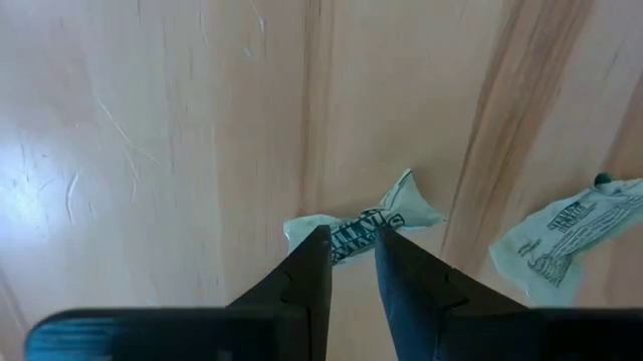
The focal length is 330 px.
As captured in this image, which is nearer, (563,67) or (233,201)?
(563,67)

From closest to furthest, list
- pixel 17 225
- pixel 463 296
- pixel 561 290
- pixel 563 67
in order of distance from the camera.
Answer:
pixel 463 296, pixel 563 67, pixel 561 290, pixel 17 225

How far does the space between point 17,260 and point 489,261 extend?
0.207m

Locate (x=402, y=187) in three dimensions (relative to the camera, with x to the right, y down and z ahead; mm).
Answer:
(27, 1, 113)

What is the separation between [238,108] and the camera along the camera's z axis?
0.109 meters

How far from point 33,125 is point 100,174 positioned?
0.028 m

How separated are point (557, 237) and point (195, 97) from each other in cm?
13.4

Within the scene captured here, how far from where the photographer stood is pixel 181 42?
103 millimetres

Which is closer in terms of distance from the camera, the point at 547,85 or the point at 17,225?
the point at 547,85

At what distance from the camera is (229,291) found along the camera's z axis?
14.3 cm

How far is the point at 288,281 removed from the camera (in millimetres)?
68

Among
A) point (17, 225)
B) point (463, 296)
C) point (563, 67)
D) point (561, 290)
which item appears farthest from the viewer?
point (17, 225)

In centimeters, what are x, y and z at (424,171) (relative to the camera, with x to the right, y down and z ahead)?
(3.4, -0.4, 11.2)

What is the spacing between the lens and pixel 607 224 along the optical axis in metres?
0.109

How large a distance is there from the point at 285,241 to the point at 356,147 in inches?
1.87

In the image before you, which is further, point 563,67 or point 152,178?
point 152,178

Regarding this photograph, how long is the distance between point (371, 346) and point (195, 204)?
0.101 m

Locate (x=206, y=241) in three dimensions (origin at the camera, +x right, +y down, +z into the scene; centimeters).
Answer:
(-4.8, 2.4, 13.3)

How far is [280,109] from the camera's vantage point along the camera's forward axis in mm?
108

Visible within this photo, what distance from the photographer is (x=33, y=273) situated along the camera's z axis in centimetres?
15.1

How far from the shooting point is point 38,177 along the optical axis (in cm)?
12.9

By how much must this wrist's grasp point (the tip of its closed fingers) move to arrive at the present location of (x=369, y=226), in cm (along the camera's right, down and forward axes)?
(0.7, -0.3, 1.2)

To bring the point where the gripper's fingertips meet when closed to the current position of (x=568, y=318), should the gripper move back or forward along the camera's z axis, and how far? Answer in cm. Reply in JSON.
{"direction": "back", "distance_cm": 7.5}

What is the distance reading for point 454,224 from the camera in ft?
0.390

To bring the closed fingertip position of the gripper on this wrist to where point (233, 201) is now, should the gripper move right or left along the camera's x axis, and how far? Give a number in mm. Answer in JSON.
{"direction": "left", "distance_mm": 45}

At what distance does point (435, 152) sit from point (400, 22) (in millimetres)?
42

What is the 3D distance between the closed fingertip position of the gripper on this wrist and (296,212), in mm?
26
